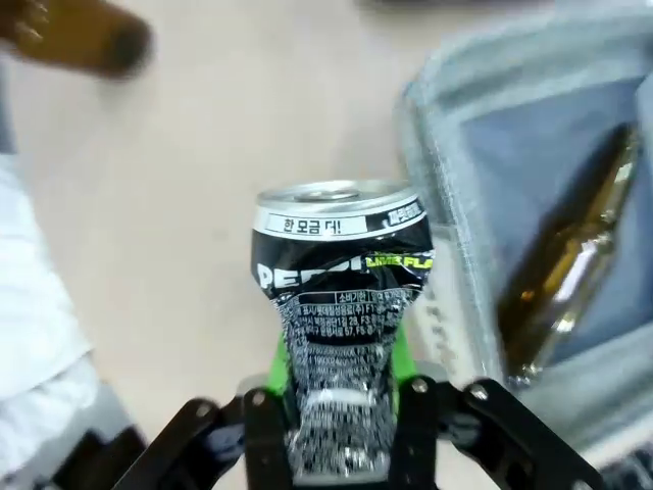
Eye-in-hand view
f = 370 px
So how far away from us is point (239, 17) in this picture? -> 22.2 cm
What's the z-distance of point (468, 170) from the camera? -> 23.1 cm
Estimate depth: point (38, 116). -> 25.8 cm
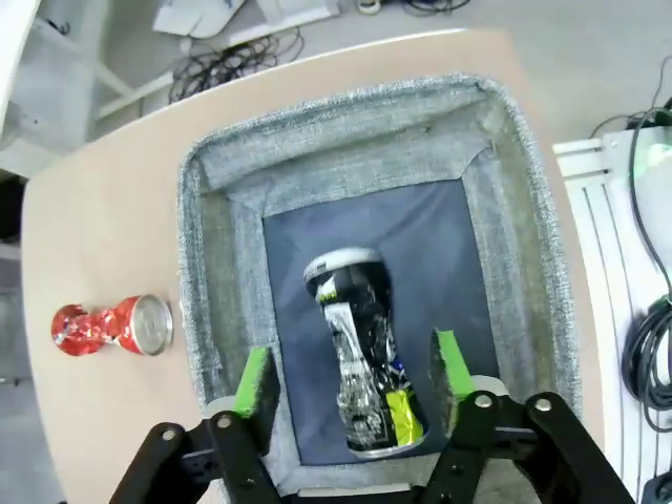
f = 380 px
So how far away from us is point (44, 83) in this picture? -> 117.4 cm
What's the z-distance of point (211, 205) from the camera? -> 27.0 cm
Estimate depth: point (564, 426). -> 8.1 cm
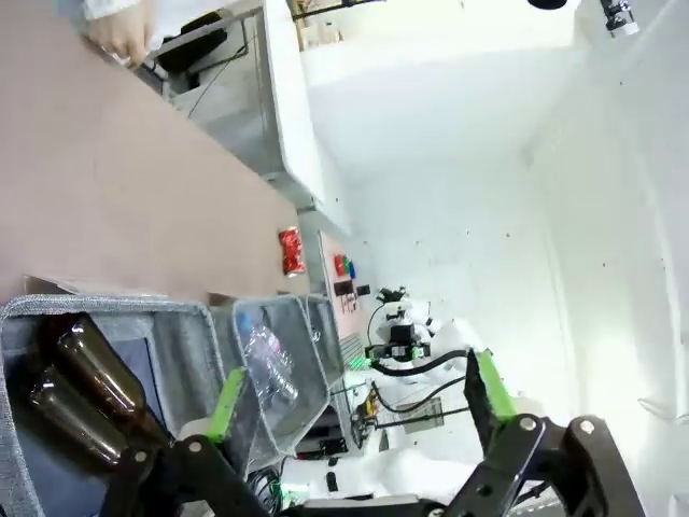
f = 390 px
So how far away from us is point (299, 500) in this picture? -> 89.9 cm
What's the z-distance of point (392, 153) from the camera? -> 335.7 cm
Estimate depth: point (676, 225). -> 178.0 cm
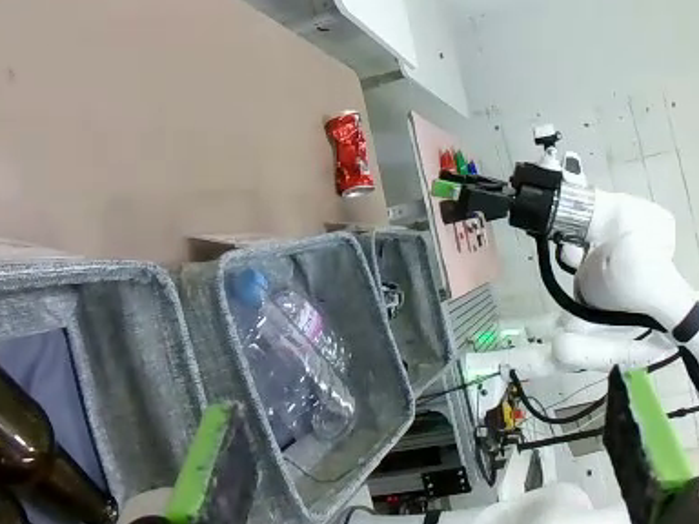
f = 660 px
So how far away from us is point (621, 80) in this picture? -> 340.8 cm
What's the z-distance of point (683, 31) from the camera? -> 325.0 cm
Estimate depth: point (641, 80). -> 336.6 cm
